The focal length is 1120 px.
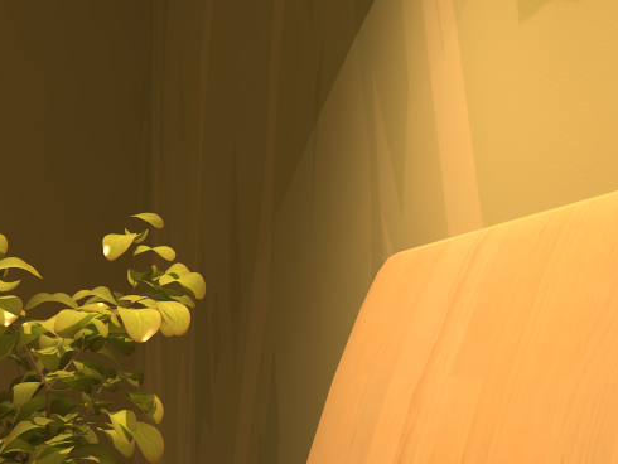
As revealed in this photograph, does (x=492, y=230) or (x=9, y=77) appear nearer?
(x=492, y=230)

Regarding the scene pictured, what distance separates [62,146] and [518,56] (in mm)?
3146

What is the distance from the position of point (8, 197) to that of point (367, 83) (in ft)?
8.69

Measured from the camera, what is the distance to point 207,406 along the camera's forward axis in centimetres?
280

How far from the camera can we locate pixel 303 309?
201 centimetres

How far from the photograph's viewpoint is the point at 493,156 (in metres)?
1.28

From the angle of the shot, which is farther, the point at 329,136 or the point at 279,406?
the point at 279,406

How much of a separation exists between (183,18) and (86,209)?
106 cm

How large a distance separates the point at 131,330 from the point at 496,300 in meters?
0.44

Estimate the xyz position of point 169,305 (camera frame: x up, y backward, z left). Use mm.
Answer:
(-86, -1319, 164)

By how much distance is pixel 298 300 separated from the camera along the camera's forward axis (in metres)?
2.04

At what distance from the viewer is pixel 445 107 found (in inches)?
55.5

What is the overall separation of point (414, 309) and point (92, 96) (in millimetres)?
3171

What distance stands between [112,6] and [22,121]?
0.57 meters

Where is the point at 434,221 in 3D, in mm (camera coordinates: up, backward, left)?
(14, -1438, -160)

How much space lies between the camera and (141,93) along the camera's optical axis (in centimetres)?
424

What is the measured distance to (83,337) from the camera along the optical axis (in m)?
1.43

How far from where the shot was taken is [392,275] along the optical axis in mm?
1361

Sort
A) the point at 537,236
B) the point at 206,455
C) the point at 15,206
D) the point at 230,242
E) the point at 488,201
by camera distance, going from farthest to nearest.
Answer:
the point at 15,206 → the point at 206,455 → the point at 230,242 → the point at 488,201 → the point at 537,236

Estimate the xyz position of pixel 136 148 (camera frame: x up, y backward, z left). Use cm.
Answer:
(32, -422, 65)

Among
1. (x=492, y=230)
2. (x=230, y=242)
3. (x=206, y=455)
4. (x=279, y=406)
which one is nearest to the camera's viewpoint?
(x=492, y=230)

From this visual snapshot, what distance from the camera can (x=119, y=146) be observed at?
420 centimetres

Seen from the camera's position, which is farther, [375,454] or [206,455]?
[206,455]
